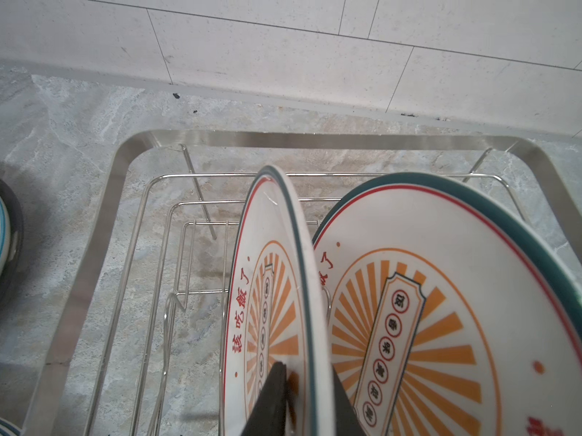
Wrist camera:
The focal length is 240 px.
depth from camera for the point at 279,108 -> approximately 35.5 cm
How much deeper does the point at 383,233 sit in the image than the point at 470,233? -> approximately 4.9 cm
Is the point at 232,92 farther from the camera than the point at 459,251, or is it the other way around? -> the point at 232,92
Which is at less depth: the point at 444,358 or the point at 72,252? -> the point at 444,358
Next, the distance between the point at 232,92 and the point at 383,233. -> approximately 34.4 cm
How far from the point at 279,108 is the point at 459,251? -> approximately 31.4 cm
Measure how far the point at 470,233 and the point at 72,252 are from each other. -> approximately 32.0 cm
